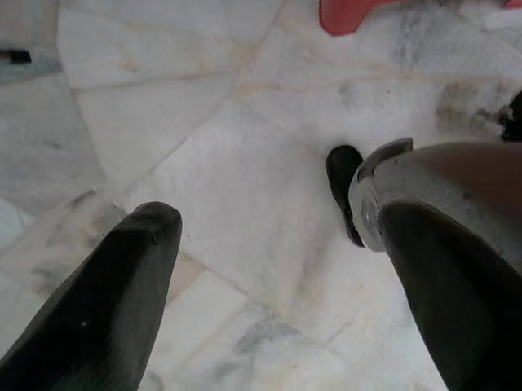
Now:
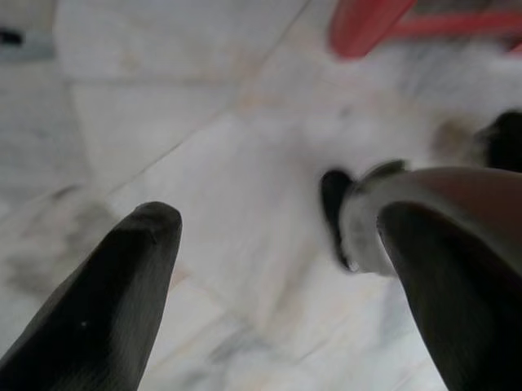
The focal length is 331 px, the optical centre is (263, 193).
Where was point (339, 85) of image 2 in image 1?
[335, 63]
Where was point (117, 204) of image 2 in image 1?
[130, 205]
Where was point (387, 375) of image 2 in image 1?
[415, 352]
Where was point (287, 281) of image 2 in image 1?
[304, 265]
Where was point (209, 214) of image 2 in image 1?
[220, 205]
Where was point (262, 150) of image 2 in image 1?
[265, 136]
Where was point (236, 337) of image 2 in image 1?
[260, 325]
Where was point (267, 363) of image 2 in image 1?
[293, 349]
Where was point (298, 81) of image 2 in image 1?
[293, 63]
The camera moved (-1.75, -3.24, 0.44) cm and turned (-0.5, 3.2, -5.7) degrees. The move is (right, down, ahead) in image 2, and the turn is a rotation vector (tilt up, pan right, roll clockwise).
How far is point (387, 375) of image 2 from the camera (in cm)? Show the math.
In image 1: (415, 352)
Lens distortion: small
Corrected for the turn = (415, 352) rotated by (0.5, -3.2, 5.7) degrees = (377, 358)
Shift in y = 358 - 375 = -17 px
Pixels from centre = 358 - 193 = 165 px
Depth = (focal length * move down - pixels from centre * move ahead) / shift = (331 * (-3.24) - 165 * 0.44) / (-17) = (-1072.44 - 72.6) / (-17) = -1145.04 / (-17) = 67.4 cm
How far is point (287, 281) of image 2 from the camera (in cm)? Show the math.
In image 1: (304, 265)
Lens distortion: small
Corrected for the turn = (304, 265) rotated by (0.5, -3.2, 5.7) degrees = (278, 264)
Shift in y = 264 - 281 = -17 px
Pixels from centre = 264 - 193 = 71 px
Depth = (focal length * move down - pixels from centre * move ahead) / shift = (331 * (-3.24) - 71 * 0.44) / (-17) = (-1072.44 - 31.24) / (-17) = -1103.68 / (-17) = 64.9 cm
